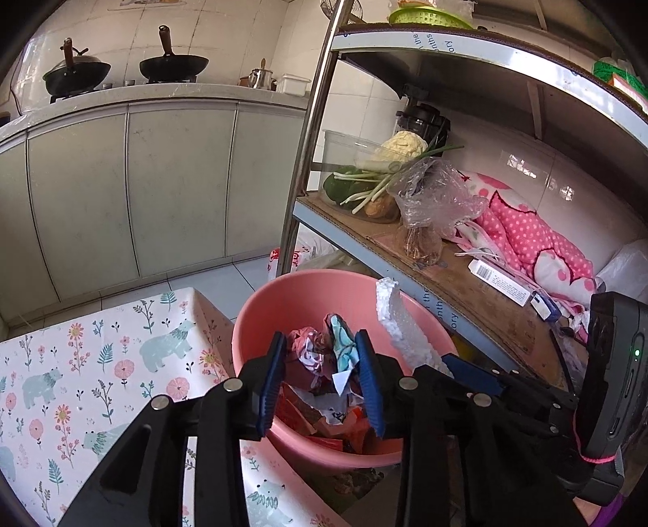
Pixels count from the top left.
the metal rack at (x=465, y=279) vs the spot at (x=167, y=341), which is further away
The metal rack at (x=465, y=279).
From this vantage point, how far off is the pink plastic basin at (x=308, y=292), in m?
0.294 m.
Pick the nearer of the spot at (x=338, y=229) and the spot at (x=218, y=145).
The spot at (x=338, y=229).
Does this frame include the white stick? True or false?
False.
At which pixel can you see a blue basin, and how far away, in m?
I can't spot any blue basin.
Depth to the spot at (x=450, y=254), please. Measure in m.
0.434 m.
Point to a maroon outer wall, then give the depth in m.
I don't see a maroon outer wall.
